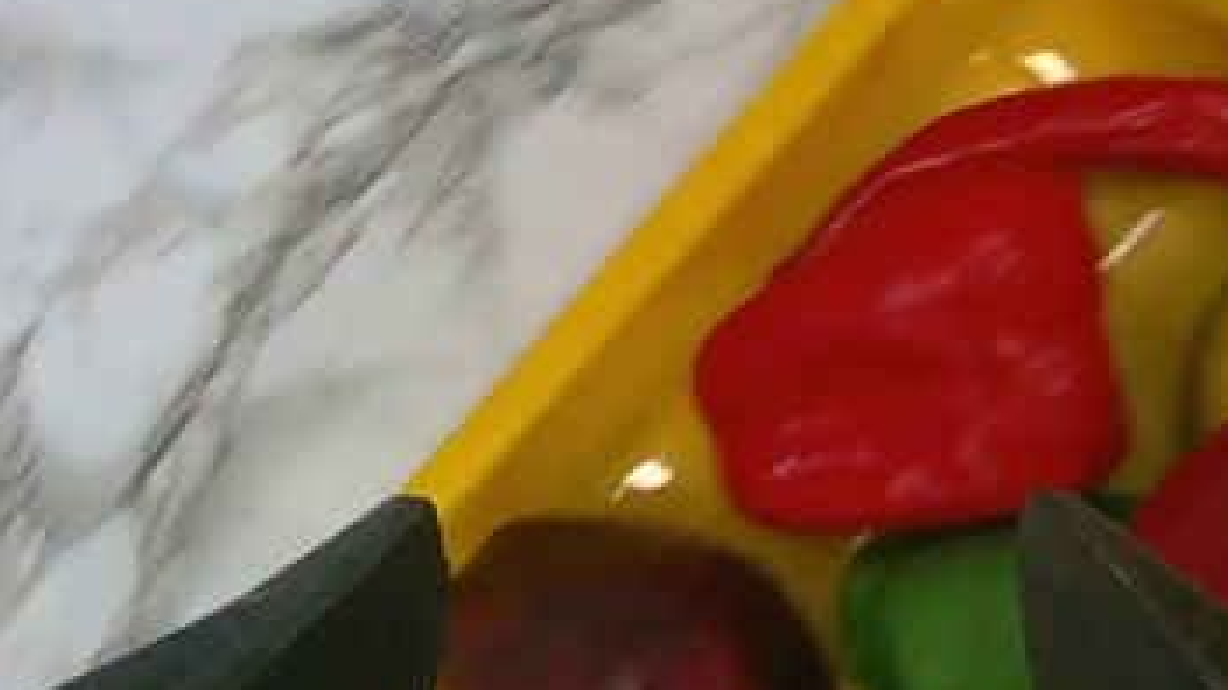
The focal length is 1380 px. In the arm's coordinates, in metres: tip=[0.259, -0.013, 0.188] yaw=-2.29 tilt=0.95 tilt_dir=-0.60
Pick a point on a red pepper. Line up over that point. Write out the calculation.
Red pepper: at (918, 376)
Going straight down, the gripper lands at: (854, 491)
Gap right in the picture ≈ 0.013 m
Gap up in the picture ≈ 0.022 m
Picture right, in the arm's axes = (cos(yaw), sin(yaw)) = (cos(-2.29), sin(-2.29)) = (-0.659, -0.752)
Picture up, in the arm's axes = (-sin(yaw), cos(yaw)) = (0.752, -0.659)
Move = gap right × picture right + gap up × picture up = 0.013 × (-0.659, -0.752) + 0.022 × (0.752, -0.659) = (0.008, -0.024) m
New position = tip + move = (0.259, -0.013) + (0.008, -0.024) = (0.267, -0.037) m
Length of the move = √(0.008² + (-0.024)²) = 0.025 m
Lined up before moving (within 0.02 m)? 0.025 ≥ 0.02, so no
